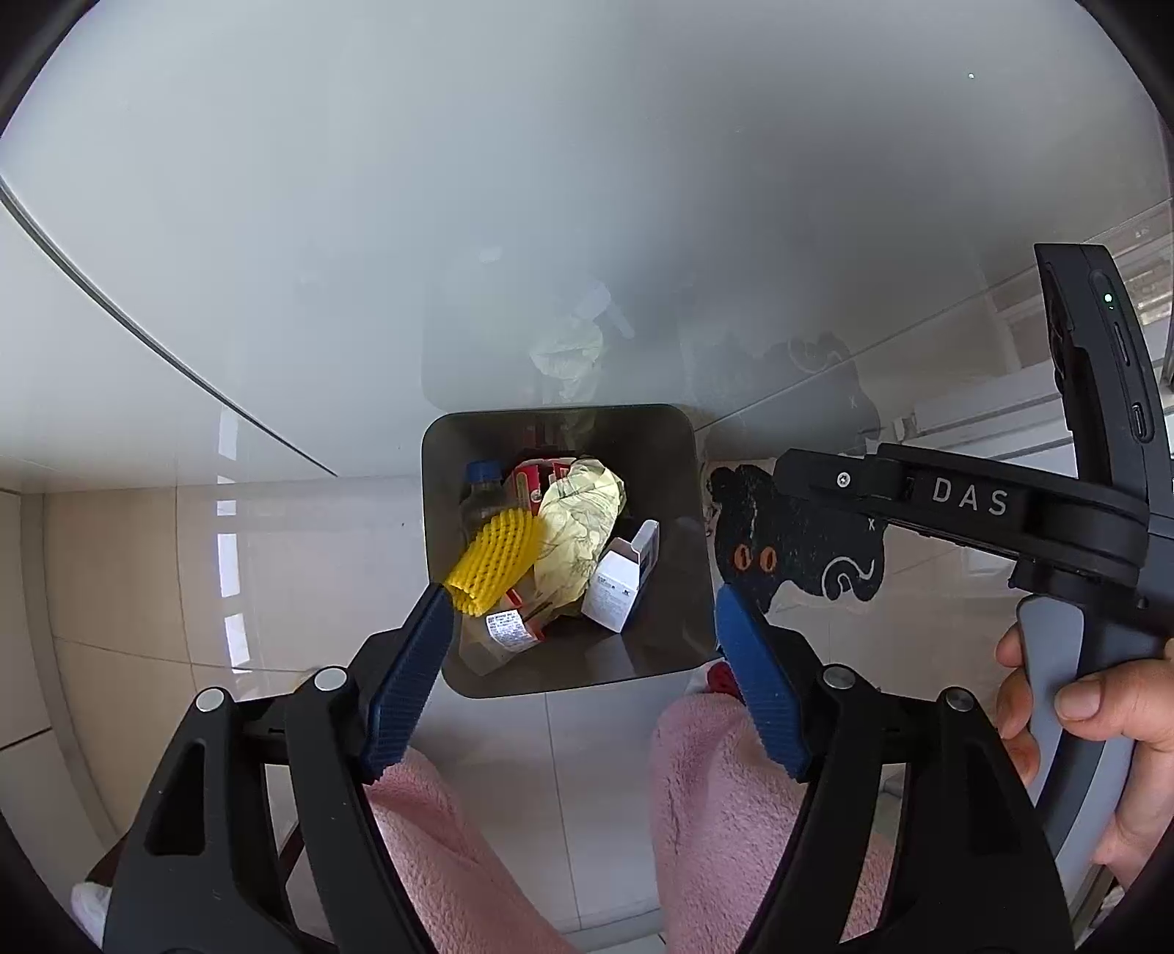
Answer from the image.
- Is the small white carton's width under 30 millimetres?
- No
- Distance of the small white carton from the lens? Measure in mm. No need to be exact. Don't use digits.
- Three hundred fifty-five millimetres
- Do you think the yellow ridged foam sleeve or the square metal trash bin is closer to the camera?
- The yellow ridged foam sleeve
